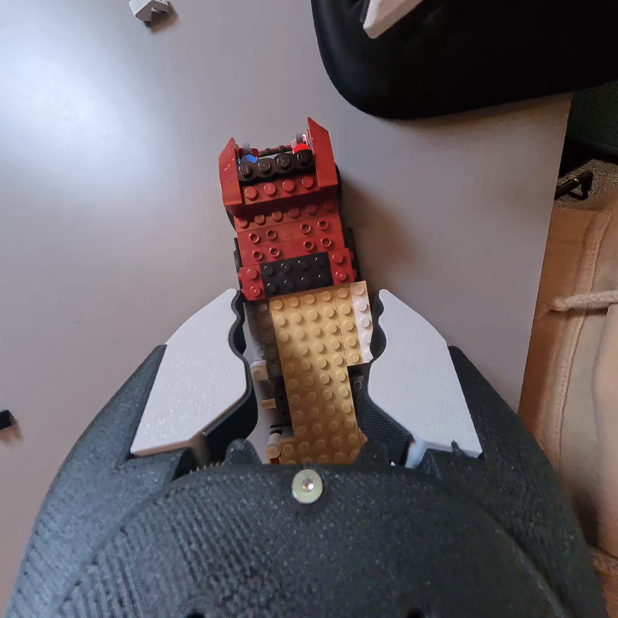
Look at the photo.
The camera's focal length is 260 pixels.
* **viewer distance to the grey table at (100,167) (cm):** 14.7
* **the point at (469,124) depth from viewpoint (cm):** 14.0
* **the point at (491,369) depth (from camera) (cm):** 14.6
